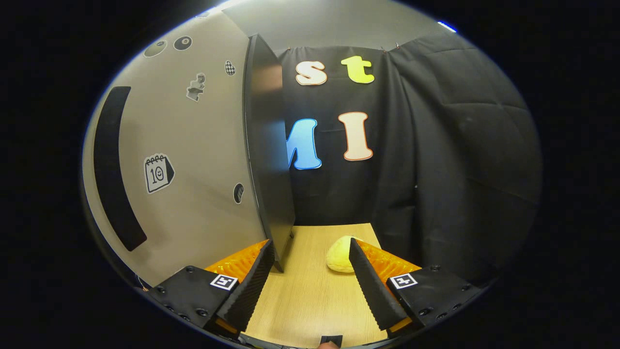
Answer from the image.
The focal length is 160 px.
range to point column 196, row 182 - 0.18 m
point column 264, row 137/point column 300, row 183 farther from lens - point column 300, row 183
depth at point column 362, row 176 - 0.85 m
point column 220, row 123 range from camera - 0.23 m
camera-to-point column 339, row 284 distance - 0.39 m
estimated 3D distance, point column 339, row 284 to point column 304, row 198 - 0.59 m
